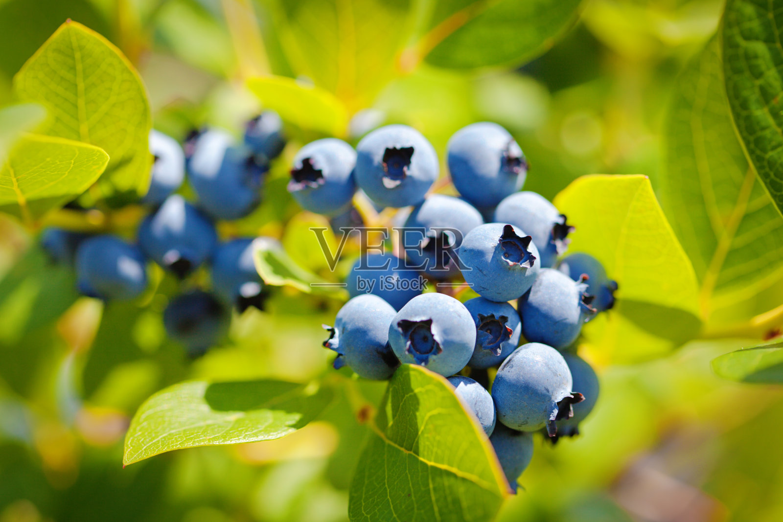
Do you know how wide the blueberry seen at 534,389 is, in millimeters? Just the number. 15
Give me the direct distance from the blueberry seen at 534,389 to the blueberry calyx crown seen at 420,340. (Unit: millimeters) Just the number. 21
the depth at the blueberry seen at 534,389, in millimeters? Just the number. 131
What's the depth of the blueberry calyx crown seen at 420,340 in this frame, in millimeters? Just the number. 130
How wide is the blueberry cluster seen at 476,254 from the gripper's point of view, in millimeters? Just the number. 51
